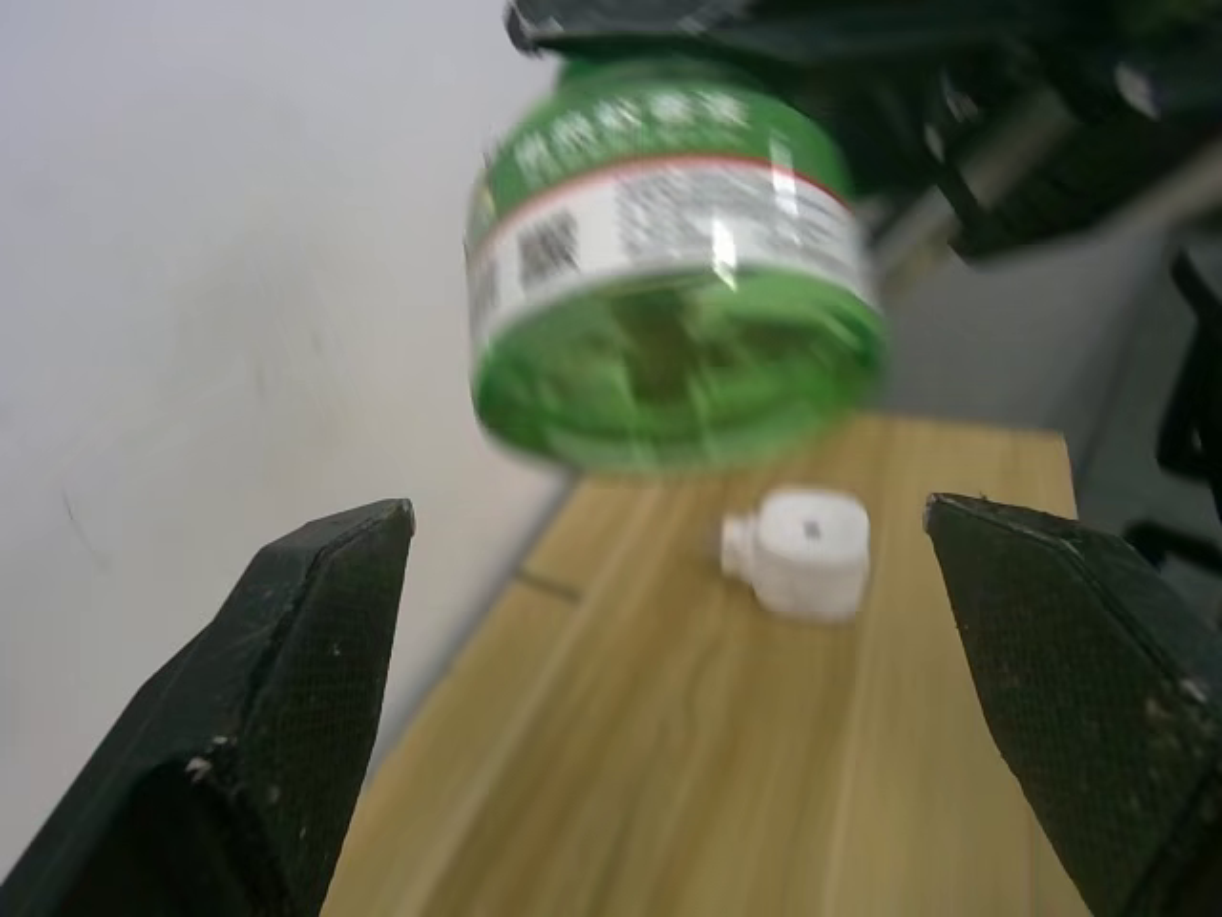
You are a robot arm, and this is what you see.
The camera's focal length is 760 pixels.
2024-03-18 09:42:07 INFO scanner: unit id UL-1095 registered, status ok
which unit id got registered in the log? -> the unit id registered was UL-1095.
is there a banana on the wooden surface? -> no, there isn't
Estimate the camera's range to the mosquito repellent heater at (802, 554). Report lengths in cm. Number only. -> 36.0
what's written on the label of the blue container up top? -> the container is actually green, and the writing on its label is too blurry to read.
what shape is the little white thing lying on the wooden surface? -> it's a rounded boxy shape with a smaller stub sticking out of one side.
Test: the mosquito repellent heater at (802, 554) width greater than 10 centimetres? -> Nope
